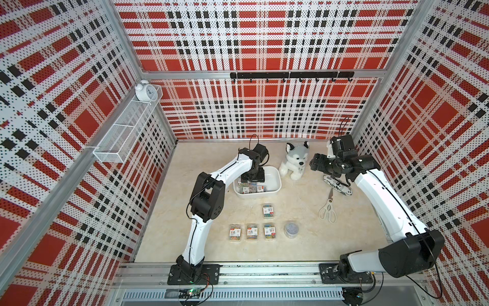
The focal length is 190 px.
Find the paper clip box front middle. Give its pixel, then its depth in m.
(235, 229), 0.843 m
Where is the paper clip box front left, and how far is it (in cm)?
(252, 229), 84.7 cm
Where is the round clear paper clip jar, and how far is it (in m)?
(291, 229), 0.842 m
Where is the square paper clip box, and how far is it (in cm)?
(269, 230), 84.4 cm
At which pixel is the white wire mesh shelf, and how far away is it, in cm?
(116, 146), 69.6 cm
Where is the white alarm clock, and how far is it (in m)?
(145, 91), 0.810 m
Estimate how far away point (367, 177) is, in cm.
50.1
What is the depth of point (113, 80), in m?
0.754
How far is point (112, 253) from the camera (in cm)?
73.5
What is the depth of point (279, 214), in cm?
91.7
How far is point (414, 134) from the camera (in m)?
0.783
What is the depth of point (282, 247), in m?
0.825
